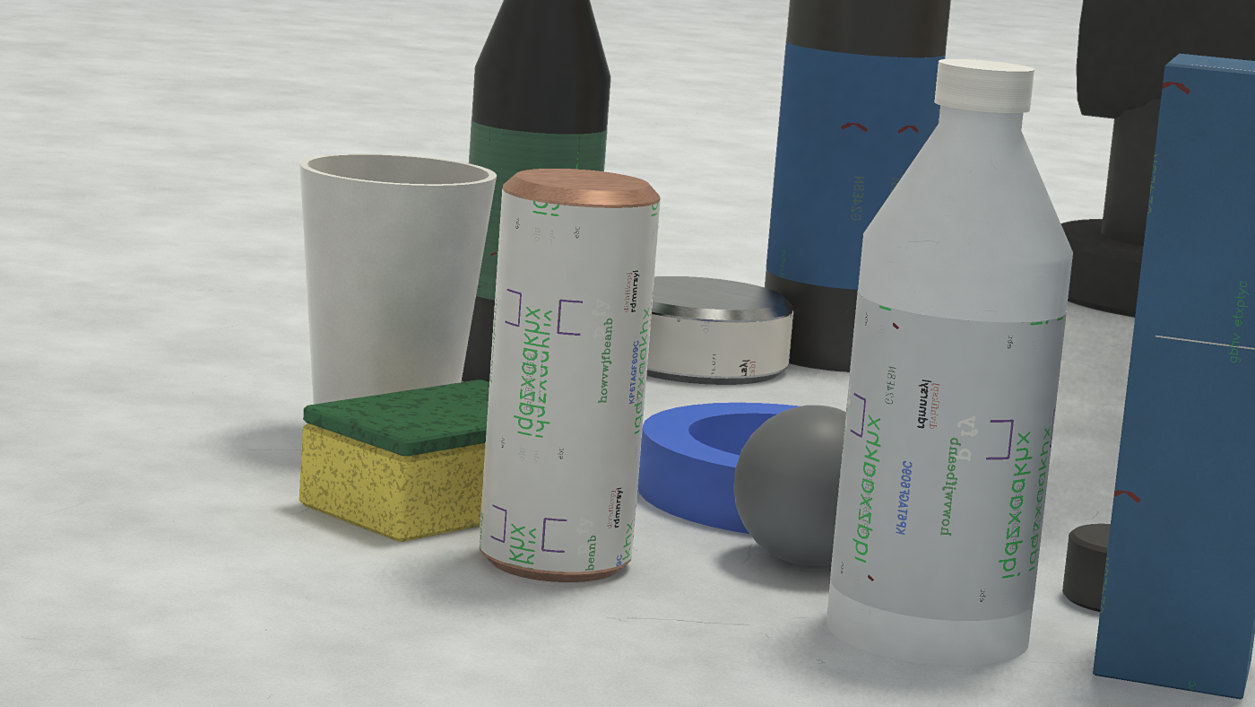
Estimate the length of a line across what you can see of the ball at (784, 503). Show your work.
Real span ≈ 5.2 cm
Edges: (779, 558), (793, 408)
Span in the image = √((793 − 779)² + (558 − 408)²) = 151 px
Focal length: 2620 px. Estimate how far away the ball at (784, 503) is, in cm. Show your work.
Distance from the camera = focal length × real span ÷ span in the image = 2620 × 5.2 ÷ 151 = 90.2 cm
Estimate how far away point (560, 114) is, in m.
1.126
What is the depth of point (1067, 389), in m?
1.242
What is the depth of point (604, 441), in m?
0.875
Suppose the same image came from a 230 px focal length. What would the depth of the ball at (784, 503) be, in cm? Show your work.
Distance from the camera = focal length × real span ÷ span in the image = 230 × 5.2 ÷ 151 = 7.9 cm
